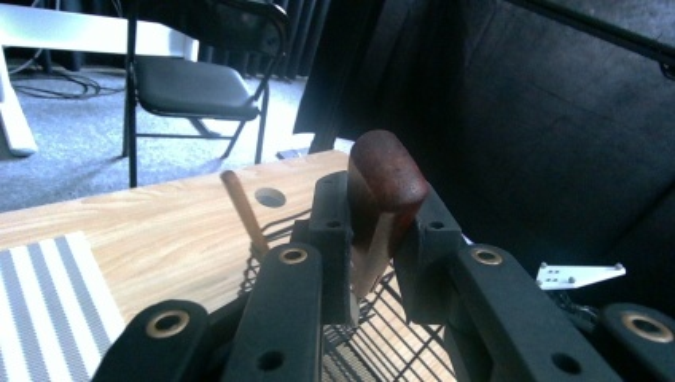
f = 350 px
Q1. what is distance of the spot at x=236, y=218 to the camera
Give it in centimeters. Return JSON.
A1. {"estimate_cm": 49.0}

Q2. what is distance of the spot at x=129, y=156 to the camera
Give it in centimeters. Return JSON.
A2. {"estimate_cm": 107.3}

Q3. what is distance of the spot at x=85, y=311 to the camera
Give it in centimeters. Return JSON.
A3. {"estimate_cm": 32.7}

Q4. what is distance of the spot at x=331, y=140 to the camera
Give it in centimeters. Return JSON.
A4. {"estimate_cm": 174.0}

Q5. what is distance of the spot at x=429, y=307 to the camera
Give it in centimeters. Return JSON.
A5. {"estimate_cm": 8.1}

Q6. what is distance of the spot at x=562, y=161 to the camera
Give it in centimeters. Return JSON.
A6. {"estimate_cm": 115.7}

